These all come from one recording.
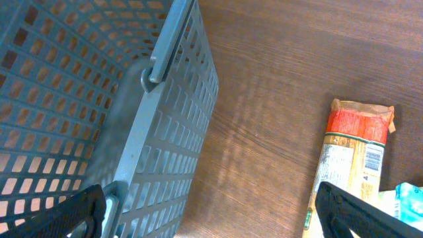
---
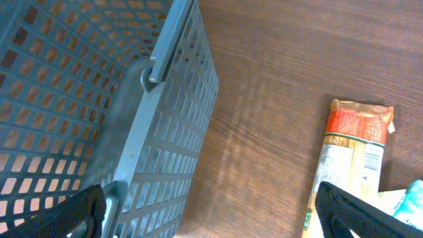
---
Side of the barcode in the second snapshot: right.
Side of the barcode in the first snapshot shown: right.
